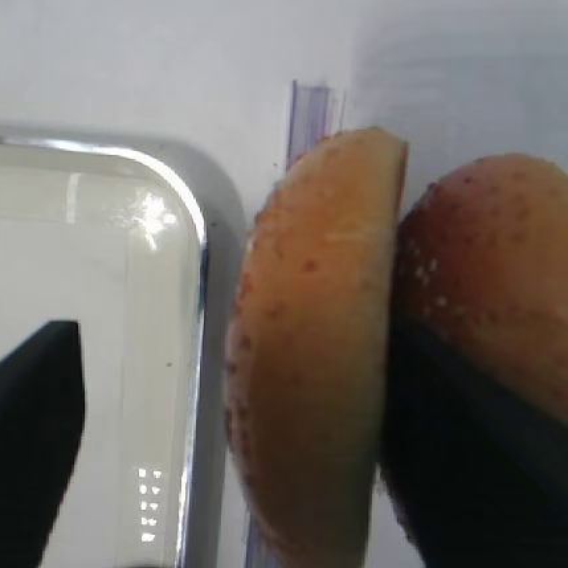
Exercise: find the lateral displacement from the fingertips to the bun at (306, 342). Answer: 1.2 centimeters right, approximately.
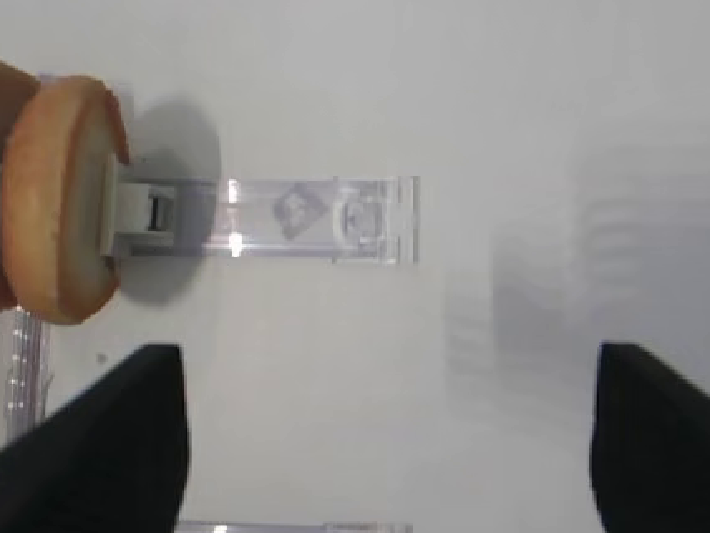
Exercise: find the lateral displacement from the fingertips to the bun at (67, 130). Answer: 10.9 centimeters left, approximately.
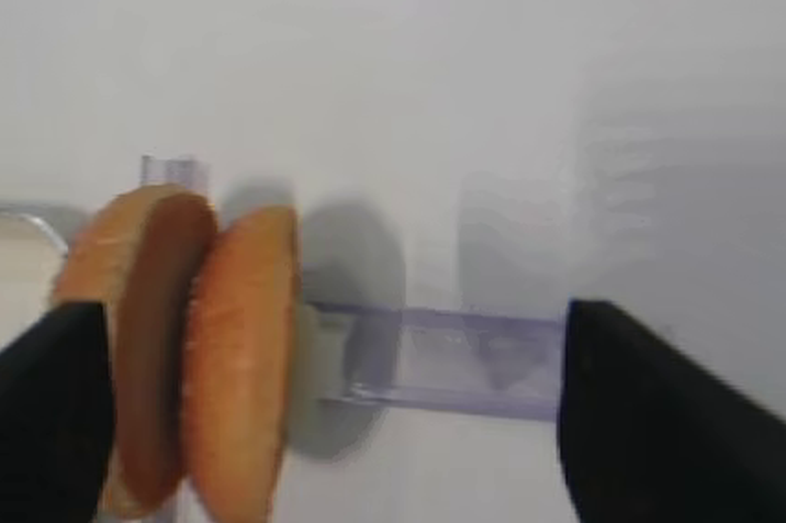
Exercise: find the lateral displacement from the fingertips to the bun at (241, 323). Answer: 2.3 centimeters left, approximately.
